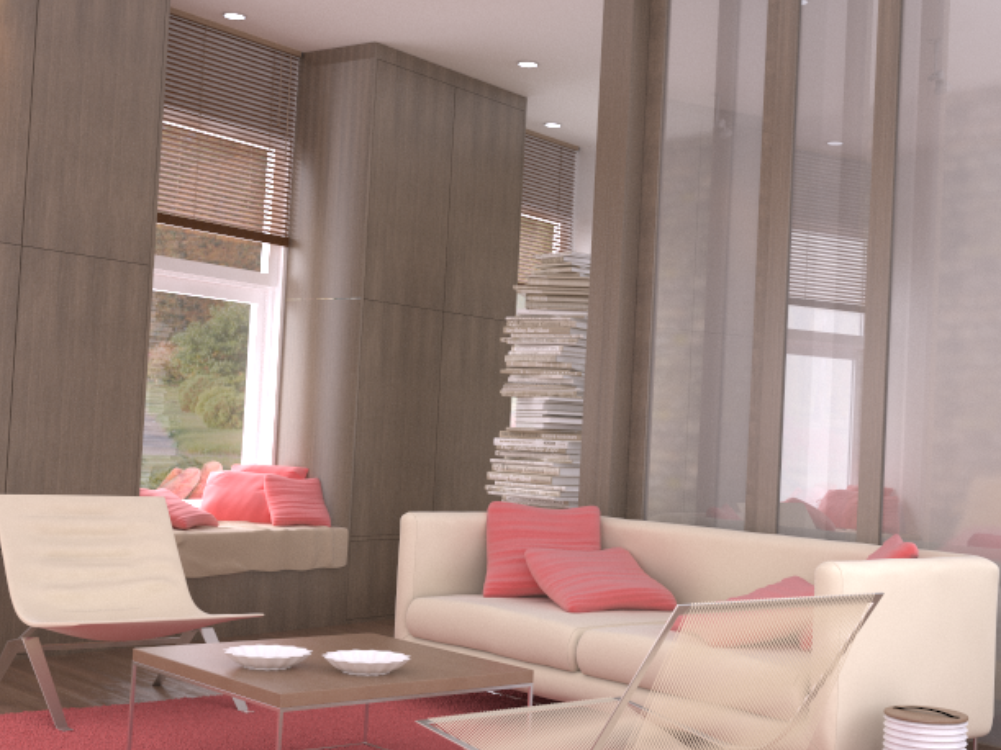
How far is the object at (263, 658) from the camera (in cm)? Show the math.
Edge pixels: (225, 652), (309, 655)
True size ≈ 23.9 cm
Size in the image = √((309 - 225)² + (655 - 652)²) = 84 px
Focal length ≈ 1450 px
Distance = focal length × true size / size in the image = 1450 × 23.9 / 84 = 412.6 cm
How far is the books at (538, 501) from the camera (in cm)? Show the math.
Edge pixels: (498, 500), (578, 501)
True size ≈ 42.3 cm
Size in the image = √((578 - 498)² + (501 - 500)²) = 80 px
Distance = focal length × true size / size in the image = 1450 × 42.3 / 80 = 766.7 cm
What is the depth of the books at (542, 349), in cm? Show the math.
Edge pixels: (509, 352), (585, 348)
True size ≈ 40.7 cm
Size in the image = √((585 - 509)² + (352 - 348)²) = 76 px
Distance = focal length × true size / size in the image = 1450 × 40.7 / 76 = 776.5 cm
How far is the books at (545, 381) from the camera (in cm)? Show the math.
Edge pixels: (509, 378), (583, 382)
True size ≈ 40.2 cm
Size in the image = √((583 - 509)² + (382 - 378)²) = 74 px
Distance = focal length × true size / size in the image = 1450 × 40.2 / 74 = 787.7 cm
